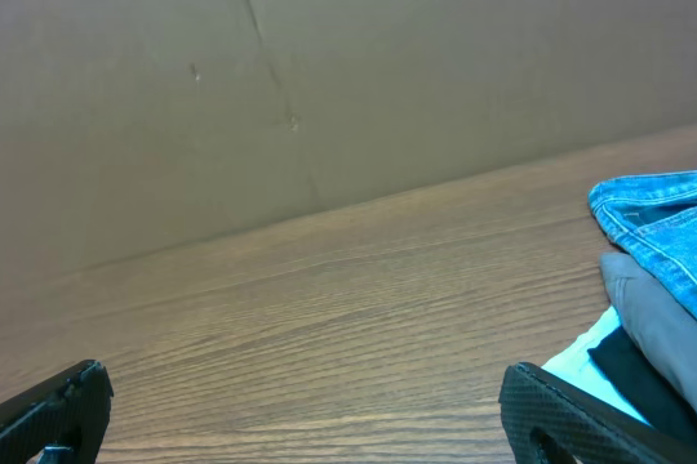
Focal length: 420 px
What's the forward offset of the blue cloth located at x=657, y=212 from the fingertips along the tool axis? Use m.
0.279

gripper to the blue cloth located at x=657, y=212: go left or go right?
right

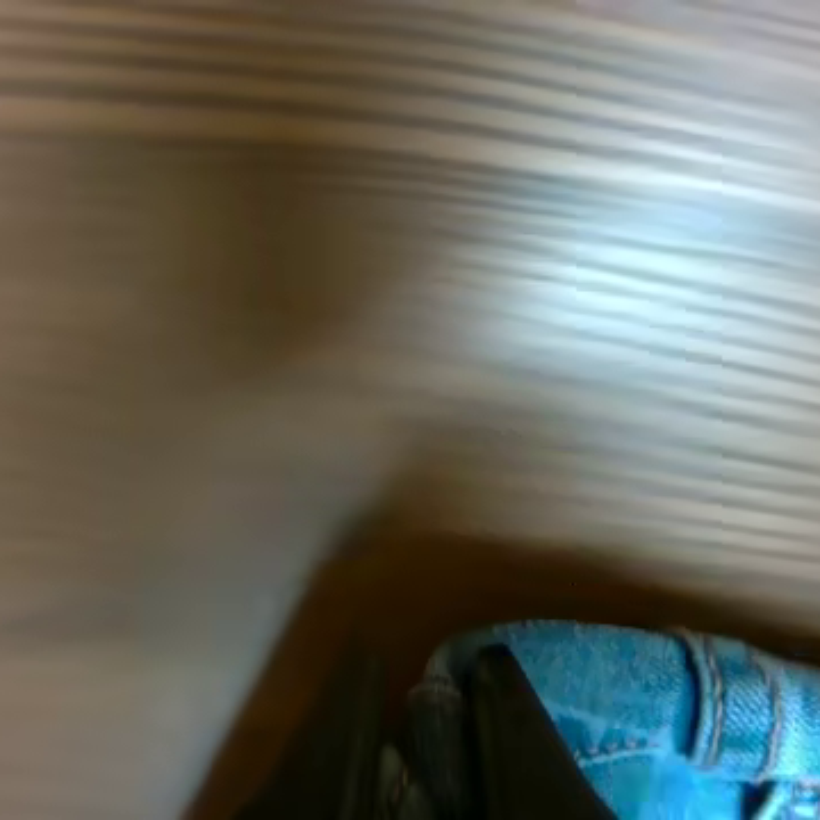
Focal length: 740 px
What's the forward offset of the blue cloth located at x=711, y=730 from the fingertips along the tool axis? Use m.
0.010

gripper to the blue cloth located at x=711, y=730: go left or go right?
right

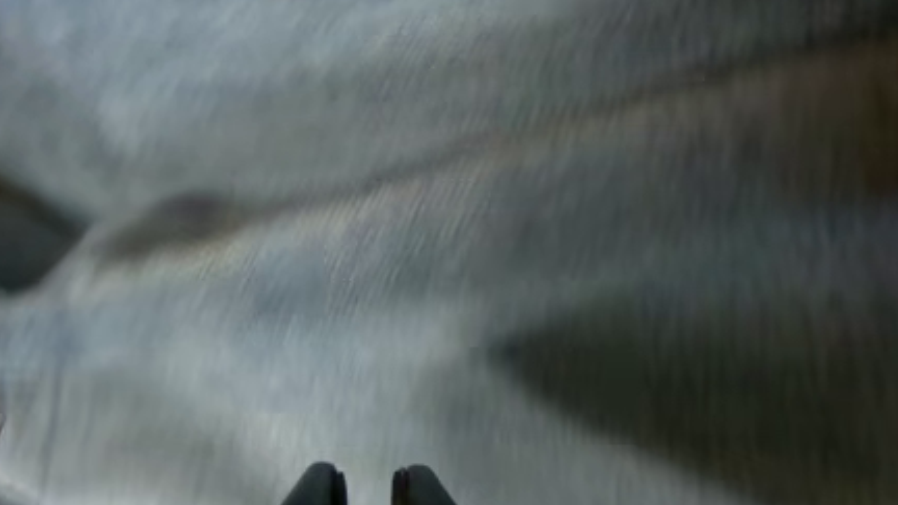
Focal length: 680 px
What's the forward offset of the jeans located at x=614, y=148 from the fingertips along the tool axis? Use m.
0.021

gripper to the jeans located at x=614, y=148: go left or go right?
right

